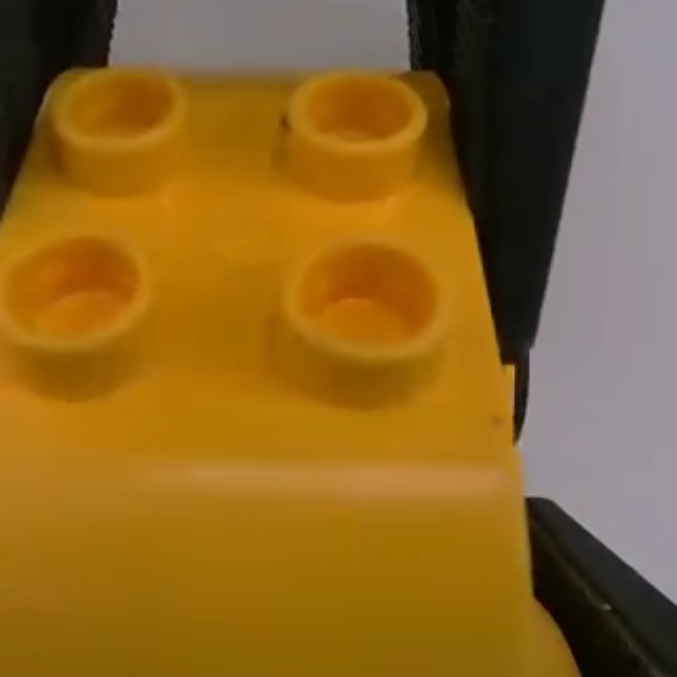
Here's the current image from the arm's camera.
With depth held fixed, what translation aligns the gripper with the yellow studded block at pixel 218,515? (Unit: mm)
Move 2 millimeters to the left and 40 millimeters up.
